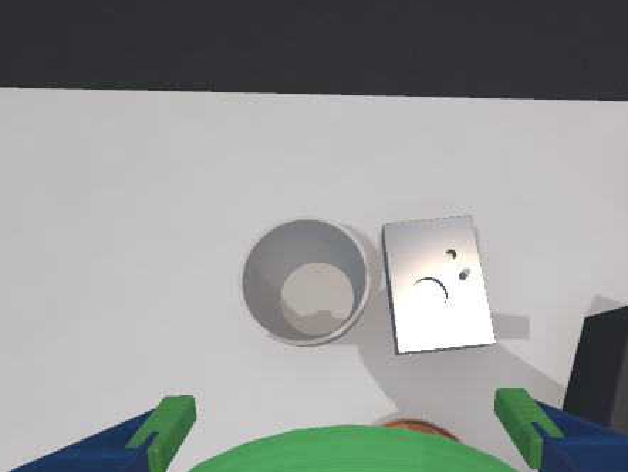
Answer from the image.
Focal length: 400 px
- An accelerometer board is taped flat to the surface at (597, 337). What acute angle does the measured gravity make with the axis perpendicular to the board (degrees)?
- Approximately 90°.
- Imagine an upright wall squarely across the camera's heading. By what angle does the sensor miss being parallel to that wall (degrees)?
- Approximately 69°.
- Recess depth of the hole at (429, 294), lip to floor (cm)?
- Approximately 0.7 centimeters.
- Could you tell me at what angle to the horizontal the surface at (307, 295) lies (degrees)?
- Approximately 0°.
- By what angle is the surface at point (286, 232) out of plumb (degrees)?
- Approximately 3°.
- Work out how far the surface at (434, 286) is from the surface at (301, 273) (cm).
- Approximately 9.1 centimeters.
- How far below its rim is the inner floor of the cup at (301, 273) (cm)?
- Approximately 5.8 centimeters.
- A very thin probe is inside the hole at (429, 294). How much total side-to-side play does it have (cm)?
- Approximately 2.3 centimeters.
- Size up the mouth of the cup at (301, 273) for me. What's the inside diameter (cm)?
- Approximately 6.8 centimeters.
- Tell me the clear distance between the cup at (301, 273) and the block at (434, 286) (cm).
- Approximately 1.5 centimeters.
